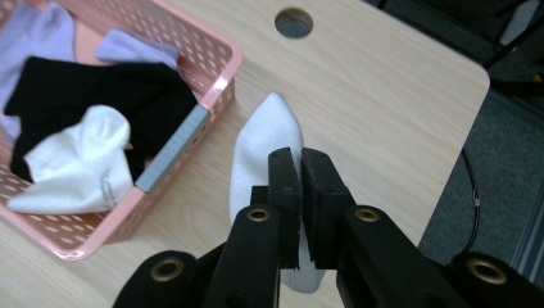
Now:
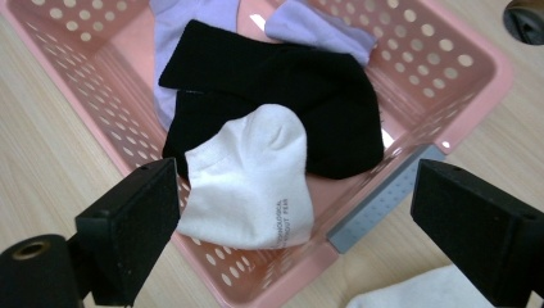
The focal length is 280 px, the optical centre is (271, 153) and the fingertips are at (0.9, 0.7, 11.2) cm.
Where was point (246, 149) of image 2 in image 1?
[81, 144]
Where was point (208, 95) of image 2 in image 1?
[49, 113]
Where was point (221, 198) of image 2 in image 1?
[58, 182]
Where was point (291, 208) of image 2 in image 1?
[112, 173]
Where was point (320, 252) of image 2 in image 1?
[130, 194]
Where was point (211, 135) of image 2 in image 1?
[47, 139]
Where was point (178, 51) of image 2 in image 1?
[21, 83]
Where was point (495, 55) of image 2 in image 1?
[229, 43]
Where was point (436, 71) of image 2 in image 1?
[218, 62]
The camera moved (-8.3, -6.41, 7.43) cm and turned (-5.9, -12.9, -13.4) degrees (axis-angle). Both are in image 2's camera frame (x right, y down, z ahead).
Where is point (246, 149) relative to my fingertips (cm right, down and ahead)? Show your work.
Same point in image 1: (81, 144)
Lens distortion: small
Corrected for the turn = (81, 144) rotated by (5.9, 12.9, 13.4) degrees = (169, 85)
Shift in x = 169 - 246 = -77 px
Pixels from centre = 169 - 271 = -102 px
Depth = (focal length × move right - pixels from centre × move ahead) / shift = (280 × (-8.3) - (-102) × 7.43) / (-77) = (-2324 - (-757.86)) / (-77) = -1566.14 / (-77) = 20.3 cm
Right of the camera = (x - centre x) × depth / focal length = (246 - 271) × 20.3 / 280 = -1.8 cm
Down from the camera = (y - centre y) × depth / focal length = (149 - 153) × 20.3 / 280 = -0.3 cm
From the fingertips = (right, down, depth) - fingertips = (-1.8, -0.3, 20.3) - (0.9, 0.7, 11.2) = (-2.7, -1.0, 9.1) cm
If I closed now, would that point be between the fingertips? no
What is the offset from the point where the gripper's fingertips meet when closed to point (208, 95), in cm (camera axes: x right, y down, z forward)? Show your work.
Same point in image 1: (49, 113)
Lens distortion: small
Corrected for the turn = (49, 113) rotated by (5.9, 12.9, 13.4) degrees = (149, 52)
Shift in x = 149 - 208 = -59 px
Pixels from centre = 149 - 271 = -122 px
Depth = (focal length × move right - pixels from centre × move ahead) / shift = (280 × (-8.3) - (-122) × 7.43) / (-59) = (-2324 - (-906.46)) / (-59) = -1417.54 / (-59) = 24.0 cm
Right of the camera = (x - centre x) × depth / focal length = (208 - 271) × 24.0 / 280 = -5.4 cm
Down from the camera = (y - centre y) × depth / focal length = (95 - 153) × 24.0 / 280 = -5.0 cm
From the fingertips = (right, down, depth) - fingertips = (-5.4, -5.0, 24.0) - (0.9, 0.7, 11.2) = (-6.3, -5.7, 12.8) cm
If I closed now, would that point be between the fingertips? no
